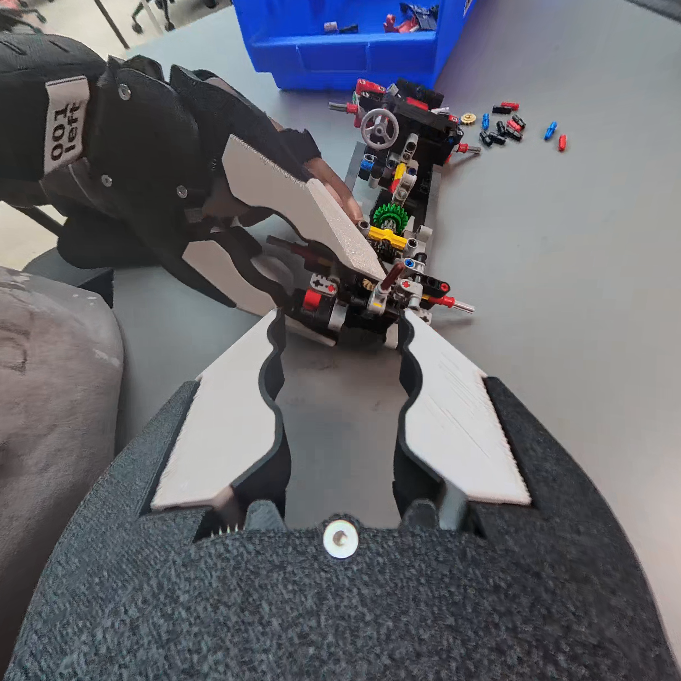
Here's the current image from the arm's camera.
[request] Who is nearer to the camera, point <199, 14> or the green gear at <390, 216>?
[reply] The green gear at <390, 216>.
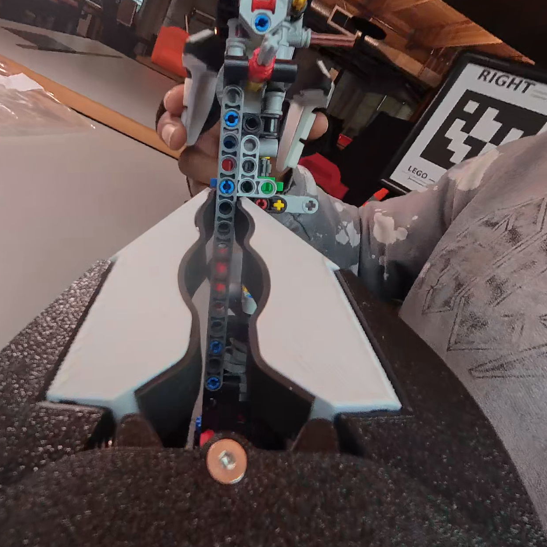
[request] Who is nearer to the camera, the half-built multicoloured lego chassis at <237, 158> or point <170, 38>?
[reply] The half-built multicoloured lego chassis at <237, 158>.
